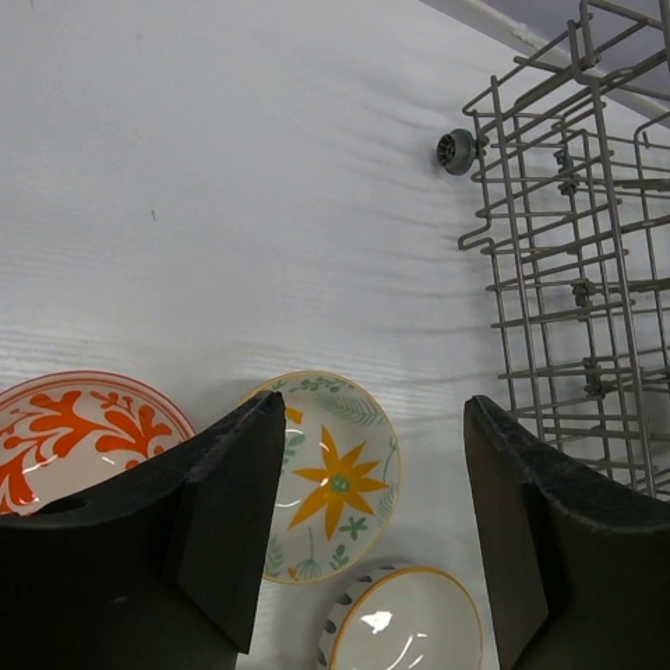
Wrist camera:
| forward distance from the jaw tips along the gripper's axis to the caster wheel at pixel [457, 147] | 12.3 in |
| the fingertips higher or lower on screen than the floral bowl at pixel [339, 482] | higher |
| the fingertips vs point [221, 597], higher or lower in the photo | higher |
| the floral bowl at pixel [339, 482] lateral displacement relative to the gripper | left 1.3 in |
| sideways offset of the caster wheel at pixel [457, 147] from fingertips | right 2.1 in |
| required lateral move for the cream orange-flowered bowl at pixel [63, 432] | left |
